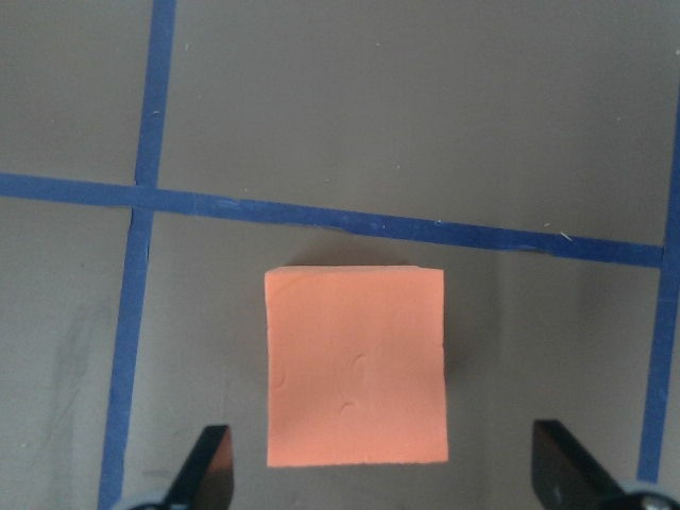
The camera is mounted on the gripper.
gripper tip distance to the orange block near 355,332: 3.5 cm.
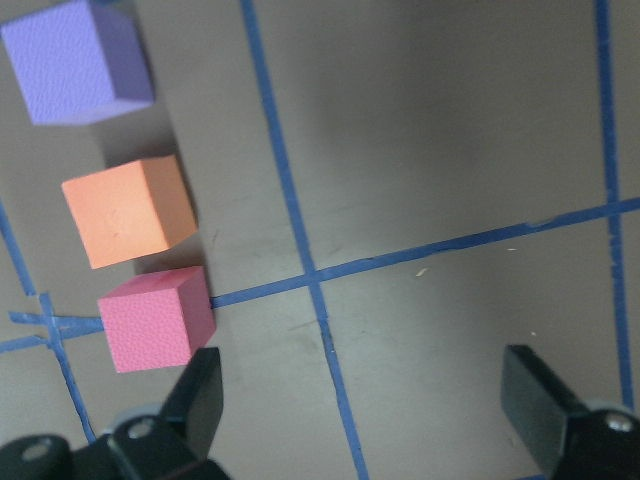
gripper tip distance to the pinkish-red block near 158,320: 21.9 cm.
